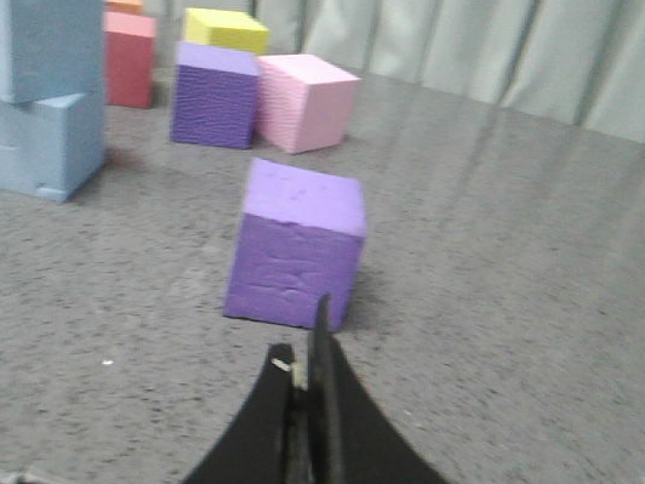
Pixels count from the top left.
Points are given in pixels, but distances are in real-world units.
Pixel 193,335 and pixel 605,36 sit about sixty-one centimetres from each other.
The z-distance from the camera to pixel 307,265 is twenty-eight centimetres.
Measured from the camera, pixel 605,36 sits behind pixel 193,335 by forty centimetres.
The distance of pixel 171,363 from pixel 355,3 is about fifty-seven centimetres.
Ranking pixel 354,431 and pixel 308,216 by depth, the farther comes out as pixel 308,216.
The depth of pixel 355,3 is seventy centimetres.
